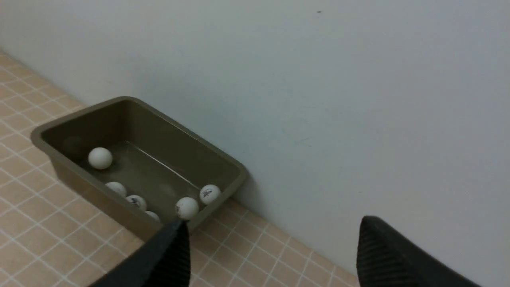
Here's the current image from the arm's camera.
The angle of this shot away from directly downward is 57°.
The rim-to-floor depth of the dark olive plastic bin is 89mm.
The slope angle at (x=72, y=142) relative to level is 77°.
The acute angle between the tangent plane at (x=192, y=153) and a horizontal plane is 80°.
